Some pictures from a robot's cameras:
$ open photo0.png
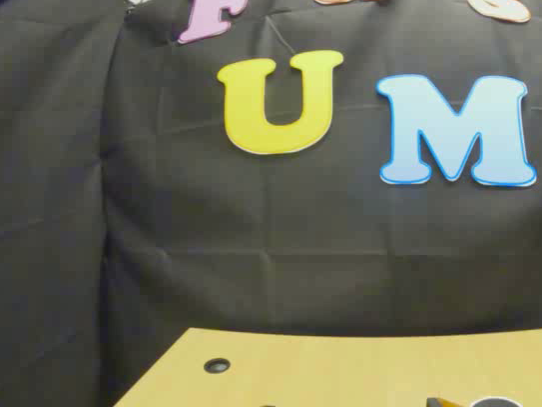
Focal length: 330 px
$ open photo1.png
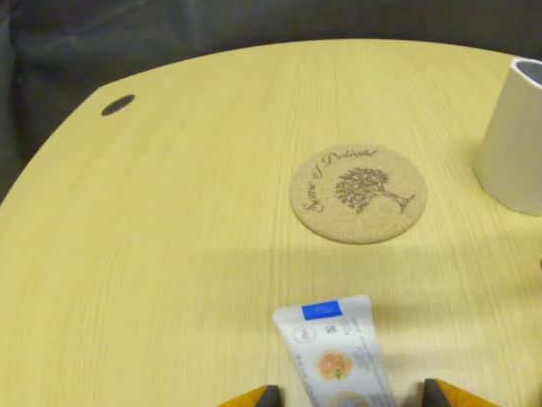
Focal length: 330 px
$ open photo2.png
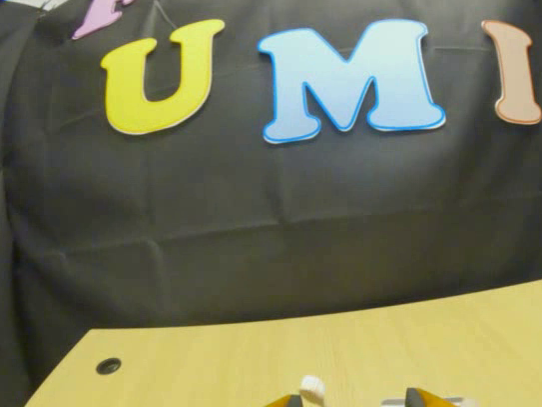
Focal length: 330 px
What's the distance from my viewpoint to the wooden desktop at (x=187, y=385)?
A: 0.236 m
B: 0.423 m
B
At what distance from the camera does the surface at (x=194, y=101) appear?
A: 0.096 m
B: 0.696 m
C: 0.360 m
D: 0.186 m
B
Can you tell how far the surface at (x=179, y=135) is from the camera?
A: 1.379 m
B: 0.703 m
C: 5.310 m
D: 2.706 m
B
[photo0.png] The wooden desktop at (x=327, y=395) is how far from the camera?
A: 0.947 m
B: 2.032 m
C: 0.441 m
C
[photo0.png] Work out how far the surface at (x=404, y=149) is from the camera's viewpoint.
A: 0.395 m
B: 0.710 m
B
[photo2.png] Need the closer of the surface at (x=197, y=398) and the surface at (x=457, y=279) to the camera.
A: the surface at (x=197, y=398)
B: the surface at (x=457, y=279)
A
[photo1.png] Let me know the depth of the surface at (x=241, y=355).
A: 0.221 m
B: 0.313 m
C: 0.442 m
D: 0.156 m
D
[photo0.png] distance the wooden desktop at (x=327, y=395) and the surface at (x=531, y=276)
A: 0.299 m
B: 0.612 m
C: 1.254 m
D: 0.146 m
B
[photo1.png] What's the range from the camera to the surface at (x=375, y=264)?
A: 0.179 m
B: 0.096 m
A
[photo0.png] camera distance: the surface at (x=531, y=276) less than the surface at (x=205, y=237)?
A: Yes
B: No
A
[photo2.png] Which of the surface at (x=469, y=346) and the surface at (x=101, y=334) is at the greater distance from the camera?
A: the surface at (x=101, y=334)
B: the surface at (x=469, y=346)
A
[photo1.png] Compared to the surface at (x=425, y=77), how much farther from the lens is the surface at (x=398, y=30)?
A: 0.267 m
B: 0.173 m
B
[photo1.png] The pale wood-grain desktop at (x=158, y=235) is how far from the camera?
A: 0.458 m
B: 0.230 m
B
